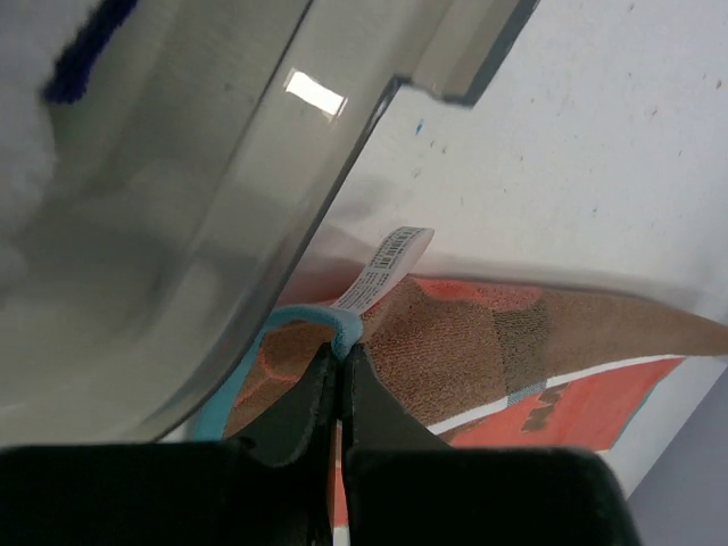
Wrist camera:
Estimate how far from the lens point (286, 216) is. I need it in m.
~0.066 meters

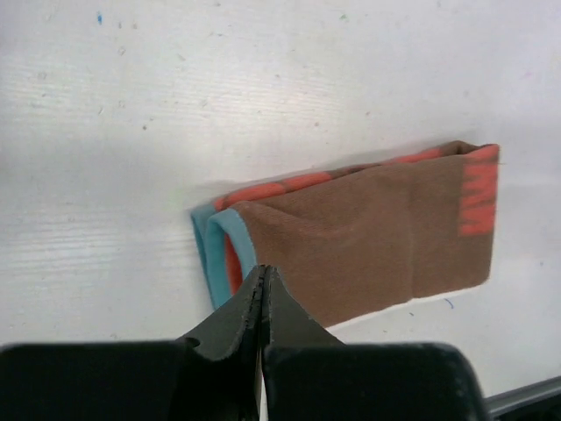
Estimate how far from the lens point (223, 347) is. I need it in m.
~0.068 meters

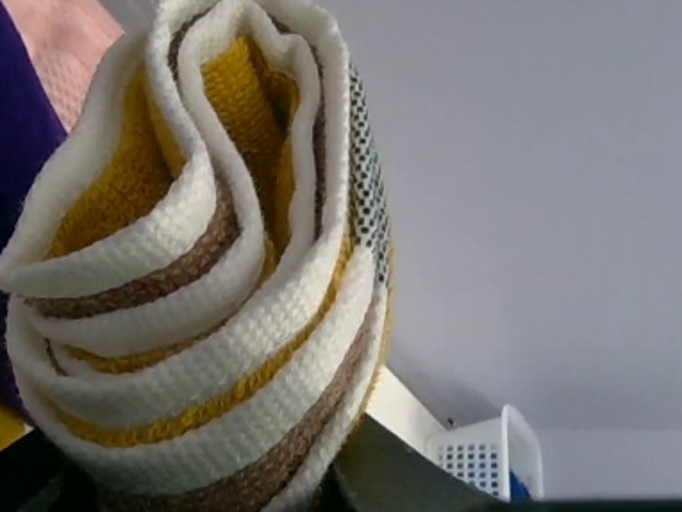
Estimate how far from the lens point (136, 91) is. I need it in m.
~0.090 meters

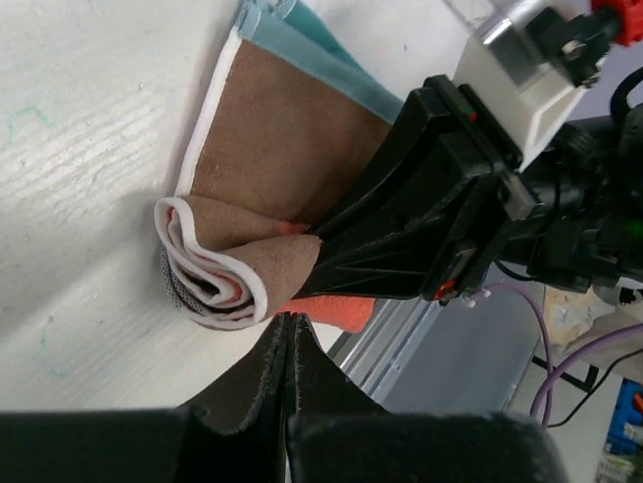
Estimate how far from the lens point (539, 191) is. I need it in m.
~0.202 meters

